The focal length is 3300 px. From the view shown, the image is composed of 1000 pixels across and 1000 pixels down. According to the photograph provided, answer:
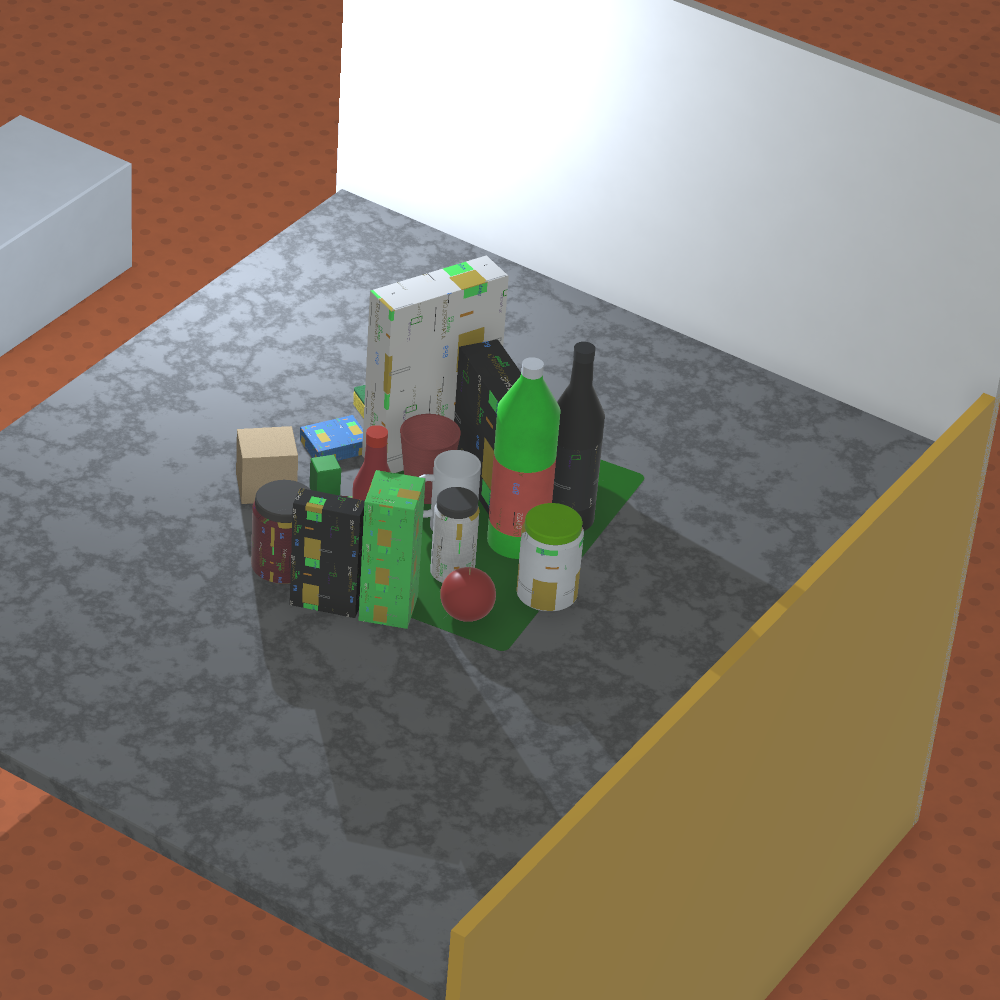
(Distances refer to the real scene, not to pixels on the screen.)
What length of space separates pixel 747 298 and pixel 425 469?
64.2 centimetres

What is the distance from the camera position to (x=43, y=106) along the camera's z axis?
7017 mm

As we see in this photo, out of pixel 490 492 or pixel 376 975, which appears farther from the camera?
pixel 376 975

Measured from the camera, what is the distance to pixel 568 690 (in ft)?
14.717

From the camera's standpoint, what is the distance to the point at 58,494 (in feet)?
15.594

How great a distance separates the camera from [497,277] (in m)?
4.737

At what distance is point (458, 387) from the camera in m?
4.793

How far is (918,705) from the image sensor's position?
517.4cm

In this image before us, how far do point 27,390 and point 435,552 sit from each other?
1804 mm

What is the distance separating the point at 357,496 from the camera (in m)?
4.579

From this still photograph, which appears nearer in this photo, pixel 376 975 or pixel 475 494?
pixel 475 494

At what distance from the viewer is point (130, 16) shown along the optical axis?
24.082 ft

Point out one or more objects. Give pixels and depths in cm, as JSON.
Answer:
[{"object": "box", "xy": [333, 438], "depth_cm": 485.9}, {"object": "cup", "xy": [426, 444], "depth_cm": 480.5}]

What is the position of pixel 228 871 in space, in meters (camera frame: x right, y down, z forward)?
(-0.343, 0.469, 4.169)

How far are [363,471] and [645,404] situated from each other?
0.622m

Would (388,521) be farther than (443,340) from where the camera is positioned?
No

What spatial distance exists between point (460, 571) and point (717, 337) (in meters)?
0.781

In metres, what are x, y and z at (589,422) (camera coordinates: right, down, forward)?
(0.126, -0.109, 4.644)
